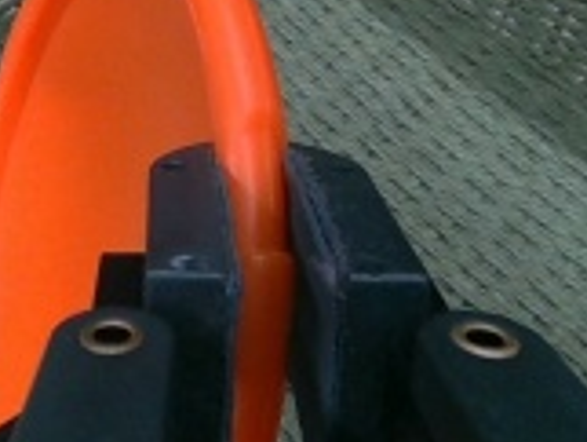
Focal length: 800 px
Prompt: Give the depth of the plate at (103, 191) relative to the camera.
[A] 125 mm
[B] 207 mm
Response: [B]

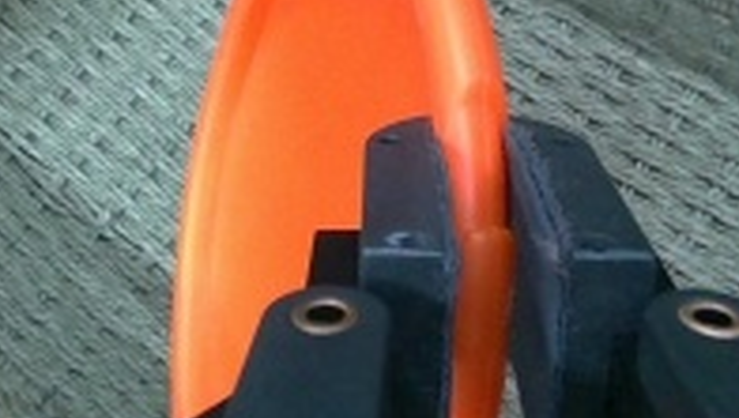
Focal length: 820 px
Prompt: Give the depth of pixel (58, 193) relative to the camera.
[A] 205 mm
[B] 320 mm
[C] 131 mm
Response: [B]

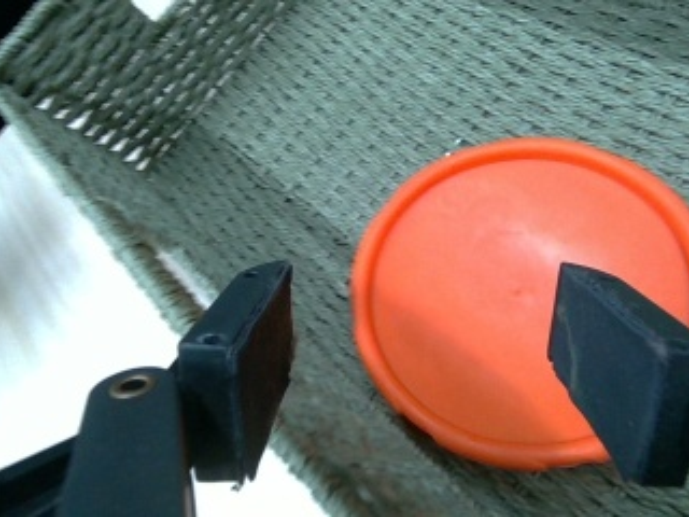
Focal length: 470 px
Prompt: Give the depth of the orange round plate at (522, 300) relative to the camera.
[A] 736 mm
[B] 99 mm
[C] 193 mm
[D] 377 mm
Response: [C]

